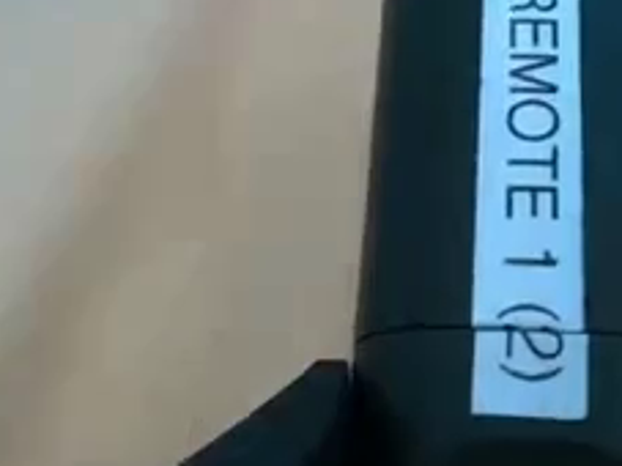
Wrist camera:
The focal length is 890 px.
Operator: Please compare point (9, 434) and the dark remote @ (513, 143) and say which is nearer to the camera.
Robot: dark remote @ (513, 143)
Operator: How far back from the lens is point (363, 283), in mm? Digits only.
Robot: 103
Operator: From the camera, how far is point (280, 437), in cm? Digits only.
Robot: 8.3
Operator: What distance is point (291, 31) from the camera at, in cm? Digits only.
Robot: 20.2
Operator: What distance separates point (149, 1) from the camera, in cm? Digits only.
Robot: 21.8
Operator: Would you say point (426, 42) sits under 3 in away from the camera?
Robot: No.
